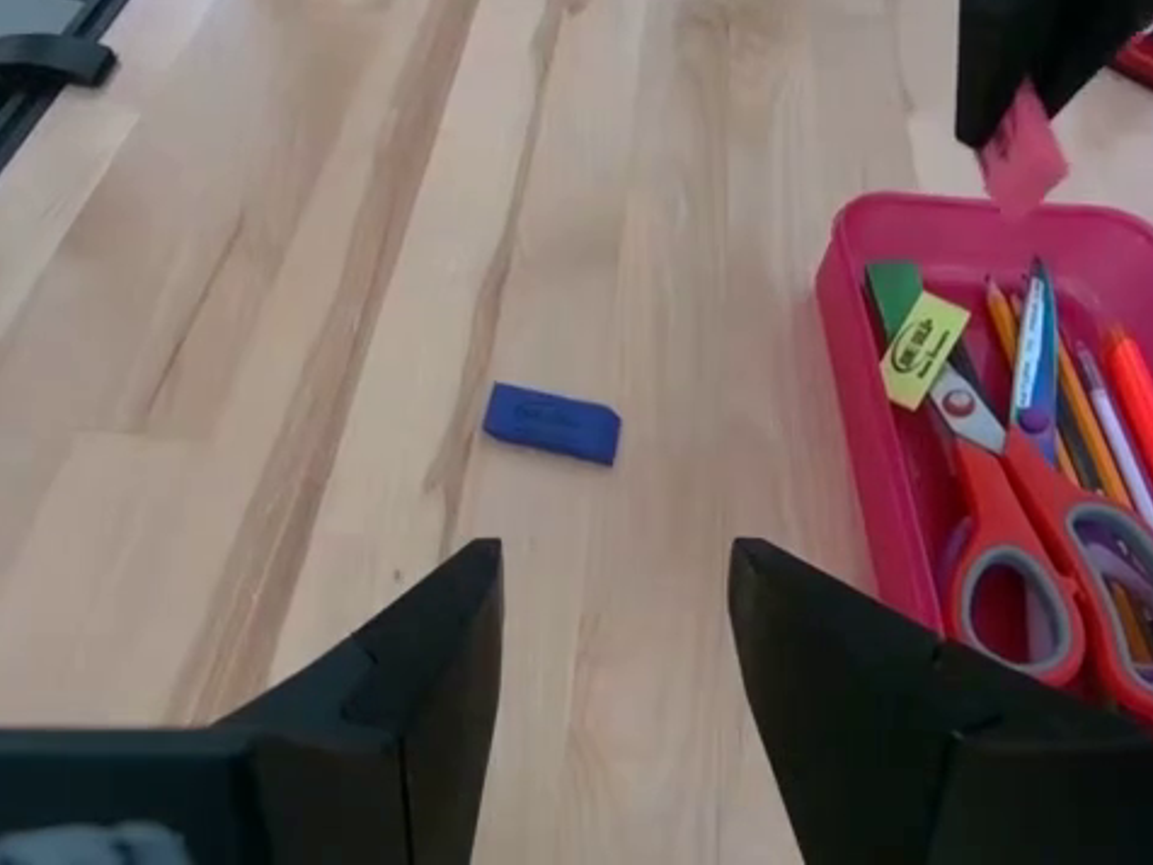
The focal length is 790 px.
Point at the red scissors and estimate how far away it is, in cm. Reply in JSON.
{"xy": [1050, 534], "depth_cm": 25.5}
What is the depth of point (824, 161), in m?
0.39
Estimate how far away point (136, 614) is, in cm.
24.9
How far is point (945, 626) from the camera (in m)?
0.24
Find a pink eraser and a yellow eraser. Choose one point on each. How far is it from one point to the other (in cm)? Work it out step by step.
Pink eraser: pixel (1023, 161), depth ≈ 21.2 cm
Yellow eraser: pixel (919, 347), depth ≈ 29.9 cm
Offset in the image plane ≈ 4.3 cm
Depth offset = 29.9 - 21.2 = 8.7 cm
Straight-line distance = sqrt(offset in the image plane^2 + depth offset^2) = sqrt(4.3^2 + 8.7^2) = 9.7 cm
